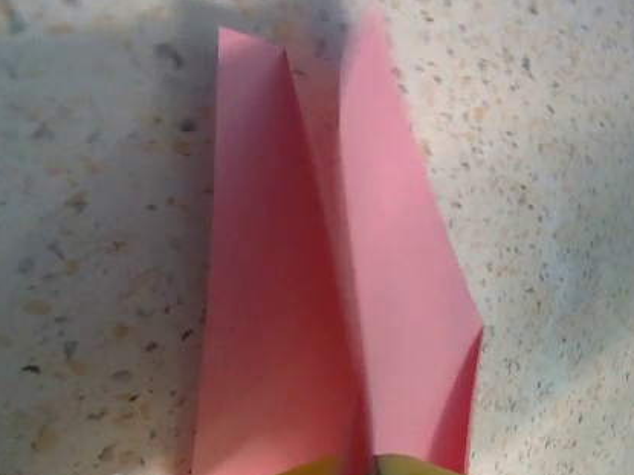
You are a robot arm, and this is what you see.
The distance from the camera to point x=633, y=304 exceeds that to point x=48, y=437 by 0.17 m.
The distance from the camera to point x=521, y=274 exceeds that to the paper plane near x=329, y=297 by 0.06 m.
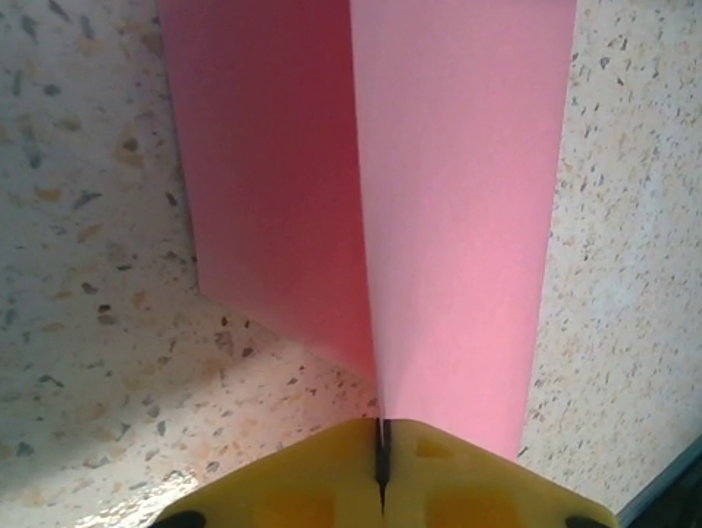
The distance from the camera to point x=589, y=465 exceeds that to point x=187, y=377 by 0.15 m.
